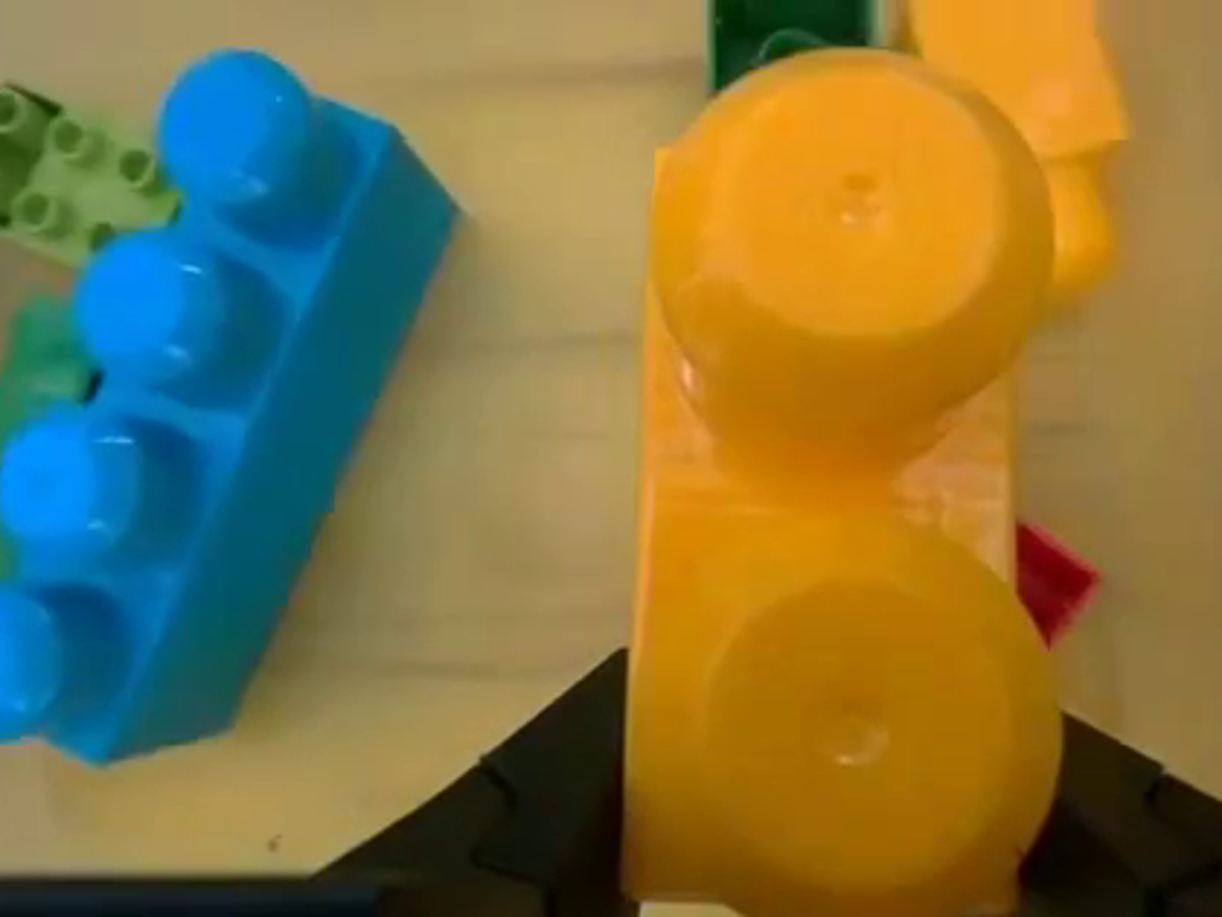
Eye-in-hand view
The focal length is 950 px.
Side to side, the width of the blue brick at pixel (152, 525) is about 4.7cm.
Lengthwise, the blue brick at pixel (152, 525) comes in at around 12.1cm.
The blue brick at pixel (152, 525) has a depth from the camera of 15.8cm.
